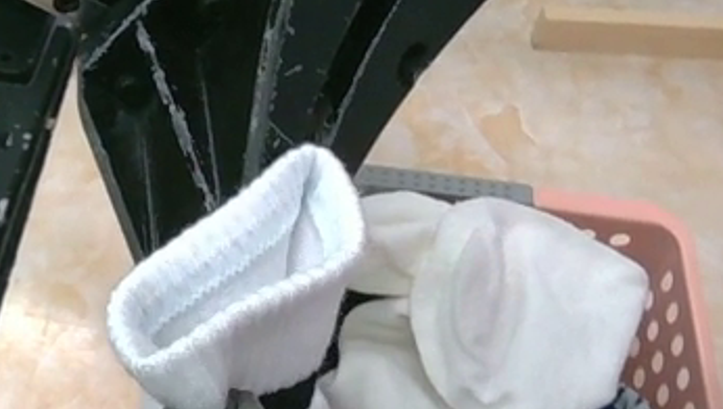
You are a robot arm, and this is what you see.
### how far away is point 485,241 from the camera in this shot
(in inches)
That's 13.0 in.

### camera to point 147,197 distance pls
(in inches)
Roughly 7.6 in from the viewpoint.

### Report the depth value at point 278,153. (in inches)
About 6.8 in.

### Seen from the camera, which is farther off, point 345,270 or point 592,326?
Point 592,326 sits farther back.

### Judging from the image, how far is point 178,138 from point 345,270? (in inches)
Approximately 2.4 in.

